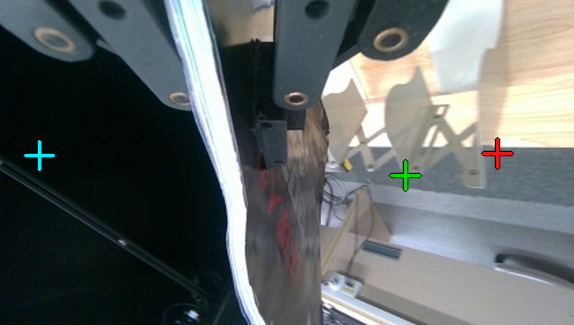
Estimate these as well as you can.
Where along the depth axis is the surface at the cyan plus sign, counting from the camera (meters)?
1.02 m.
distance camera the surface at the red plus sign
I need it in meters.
1.20 m.
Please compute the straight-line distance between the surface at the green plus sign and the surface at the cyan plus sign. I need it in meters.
1.63 m.
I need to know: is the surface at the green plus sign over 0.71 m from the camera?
Yes.
